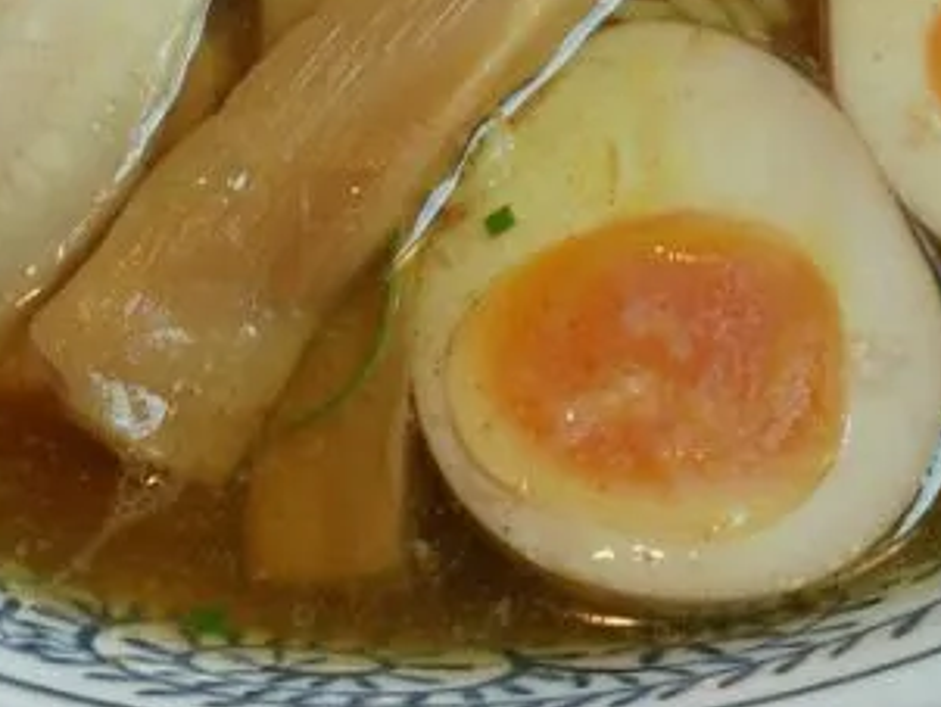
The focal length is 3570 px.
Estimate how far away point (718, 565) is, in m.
0.31
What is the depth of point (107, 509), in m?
0.33
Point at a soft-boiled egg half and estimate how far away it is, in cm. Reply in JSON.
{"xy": [680, 328], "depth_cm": 32.2}
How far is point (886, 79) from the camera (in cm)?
34.3
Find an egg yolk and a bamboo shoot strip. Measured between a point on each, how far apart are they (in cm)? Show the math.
Egg yolk: at (668, 359), depth: about 32.0 cm
Bamboo shoot strip: at (363, 337), depth: about 33.1 cm
Gap across the image: about 2.8 cm
Depth gap = 33.1 - 32.0 = 1.1 cm
Distance = sqrt(gap across the image^2 + depth gap^2) = sqrt(2.8^2 + 1.1^2) = 3.0 cm
